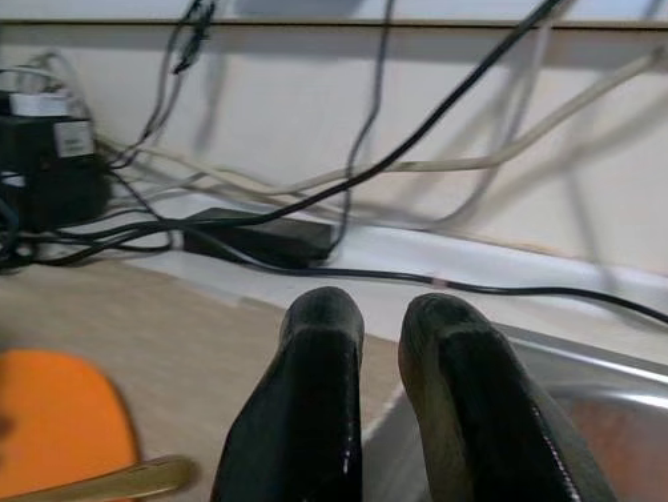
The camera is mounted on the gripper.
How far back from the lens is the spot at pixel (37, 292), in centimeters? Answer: Roughly 40.1 cm.
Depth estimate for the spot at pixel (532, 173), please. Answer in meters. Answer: Roughly 0.410 m.
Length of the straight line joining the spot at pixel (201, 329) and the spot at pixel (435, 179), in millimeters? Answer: Just about 226 mm.
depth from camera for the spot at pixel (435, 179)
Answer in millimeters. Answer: Roughly 445 mm from the viewpoint.
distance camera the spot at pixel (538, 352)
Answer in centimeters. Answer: Its depth is about 34.2 cm.
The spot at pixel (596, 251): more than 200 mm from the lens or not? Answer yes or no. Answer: yes
